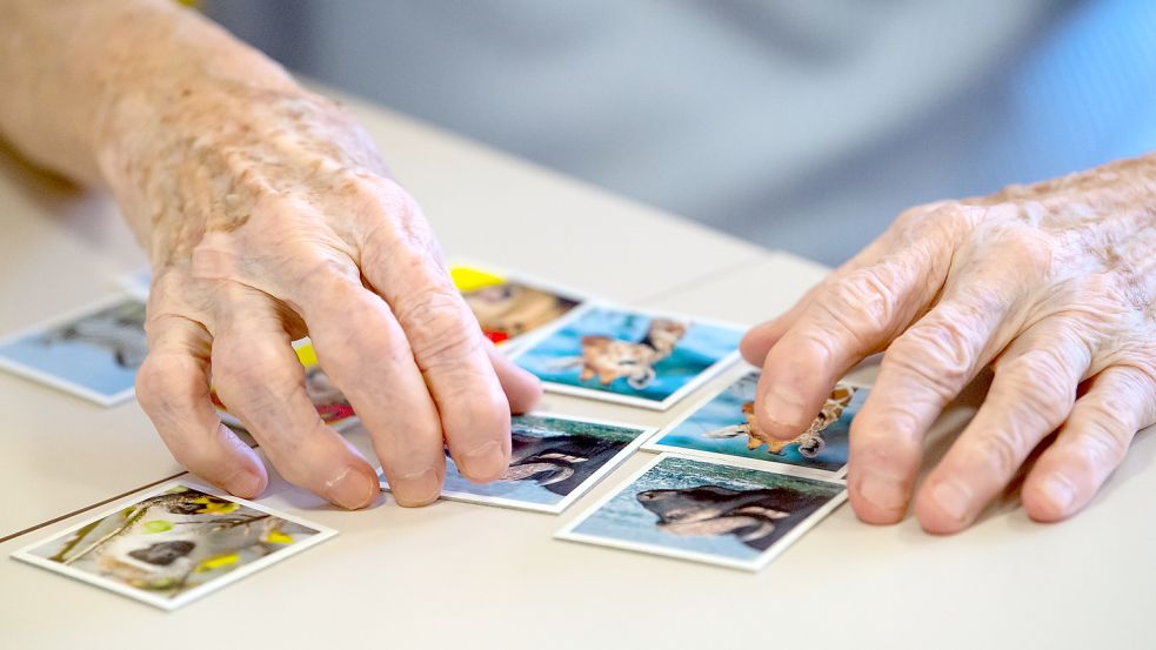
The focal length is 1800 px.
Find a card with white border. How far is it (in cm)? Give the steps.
Position in the image: (174, 544)
Endpoints: (12, 556), (334, 530)
Apparent span = sqrt((334 - 12)^2 + (556 - 530)^2) = 323 px
Physical span ≈ 7.4 cm
Distance = focal length * physical span / apparent span = 1800 * 7.4 / 323 = 41.2 cm
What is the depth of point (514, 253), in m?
0.591
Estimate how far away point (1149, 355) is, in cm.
42.3
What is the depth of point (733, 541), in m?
0.397
